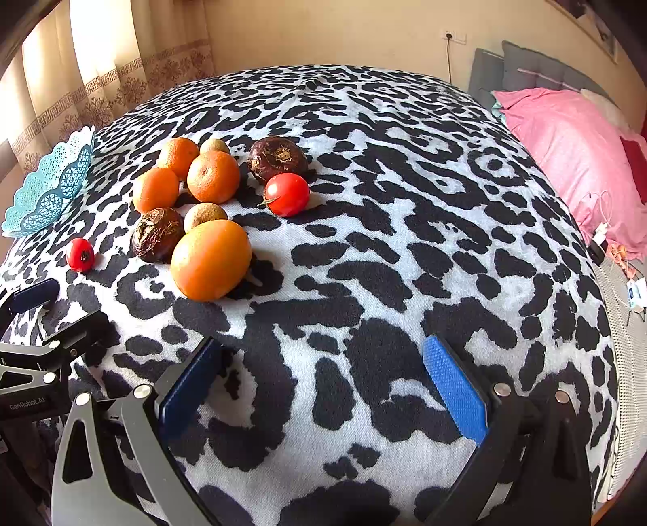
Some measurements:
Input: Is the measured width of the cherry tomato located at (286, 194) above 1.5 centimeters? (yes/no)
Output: Yes
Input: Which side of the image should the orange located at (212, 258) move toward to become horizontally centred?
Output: right
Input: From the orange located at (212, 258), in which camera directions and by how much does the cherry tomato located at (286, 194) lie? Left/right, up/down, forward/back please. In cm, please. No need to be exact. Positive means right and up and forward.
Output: [3, 4, 4]
